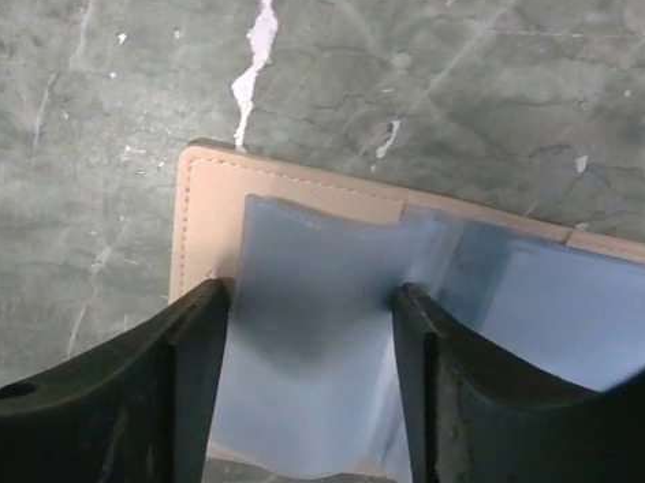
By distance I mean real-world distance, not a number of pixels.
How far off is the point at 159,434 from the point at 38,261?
8.7 cm

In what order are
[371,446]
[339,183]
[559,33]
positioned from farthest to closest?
[371,446], [339,183], [559,33]

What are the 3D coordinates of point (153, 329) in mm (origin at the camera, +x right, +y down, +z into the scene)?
(-34, 18, 108)

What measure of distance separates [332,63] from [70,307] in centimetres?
10.8

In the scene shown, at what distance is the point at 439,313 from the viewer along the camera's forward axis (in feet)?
0.38

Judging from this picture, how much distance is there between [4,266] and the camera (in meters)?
0.16

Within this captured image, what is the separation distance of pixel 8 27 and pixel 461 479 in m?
0.14

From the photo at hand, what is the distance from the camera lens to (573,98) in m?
0.12

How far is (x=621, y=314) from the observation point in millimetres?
143

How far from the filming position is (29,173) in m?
0.14

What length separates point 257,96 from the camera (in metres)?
0.13

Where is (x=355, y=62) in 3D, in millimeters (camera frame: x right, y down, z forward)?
(8, -42, 124)

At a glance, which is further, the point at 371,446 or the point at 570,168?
the point at 371,446

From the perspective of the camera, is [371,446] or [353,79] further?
[371,446]

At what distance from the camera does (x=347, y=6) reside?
119mm

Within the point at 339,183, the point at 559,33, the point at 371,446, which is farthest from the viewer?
the point at 371,446

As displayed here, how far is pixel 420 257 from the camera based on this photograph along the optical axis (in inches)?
5.60

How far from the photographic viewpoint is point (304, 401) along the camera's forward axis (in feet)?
0.53

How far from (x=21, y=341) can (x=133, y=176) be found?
0.07 m

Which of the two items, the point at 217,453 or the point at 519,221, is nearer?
the point at 519,221

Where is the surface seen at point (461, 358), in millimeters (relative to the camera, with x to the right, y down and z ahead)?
(23, 19, 90)
